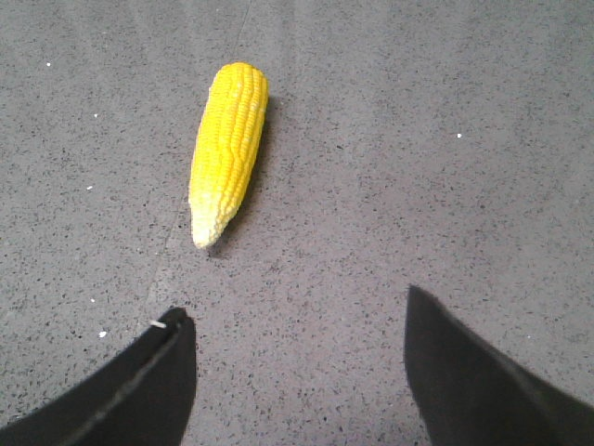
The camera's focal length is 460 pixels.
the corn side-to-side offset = Left 5.5 centimetres
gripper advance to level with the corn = 24.5 centimetres
